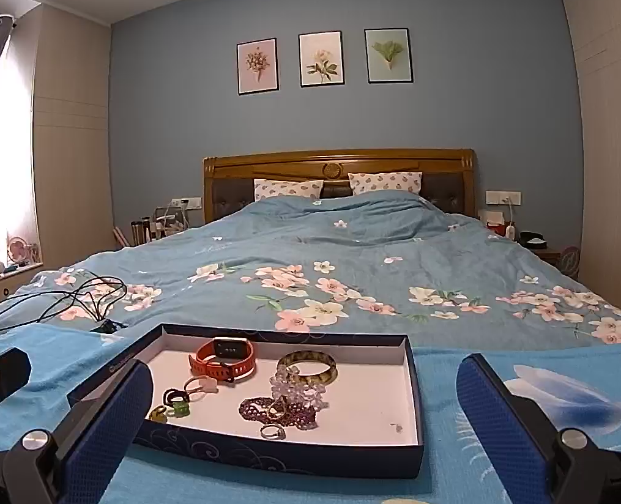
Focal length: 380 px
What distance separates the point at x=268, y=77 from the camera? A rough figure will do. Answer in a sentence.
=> The camera's distance to the point at x=268, y=77 comes out to 2.4 metres.
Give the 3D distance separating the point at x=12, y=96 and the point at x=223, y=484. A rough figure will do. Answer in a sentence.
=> The Euclidean distance from the point at x=12, y=96 to the point at x=223, y=484 measures 2.9 metres.
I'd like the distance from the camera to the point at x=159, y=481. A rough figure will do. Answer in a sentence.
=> The depth of the point at x=159, y=481 is 0.2 metres.
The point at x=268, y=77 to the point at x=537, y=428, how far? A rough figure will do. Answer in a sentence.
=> The estimated distance from the point at x=537, y=428 to the point at x=268, y=77 is 2.6 metres.
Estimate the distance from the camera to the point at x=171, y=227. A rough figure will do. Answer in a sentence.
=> In this image, the depth of the point at x=171, y=227 is roughly 2.6 metres.
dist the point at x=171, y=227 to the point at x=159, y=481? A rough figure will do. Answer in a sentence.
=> Measured point to point, the point at x=171, y=227 and the point at x=159, y=481 are 2.6 metres apart.
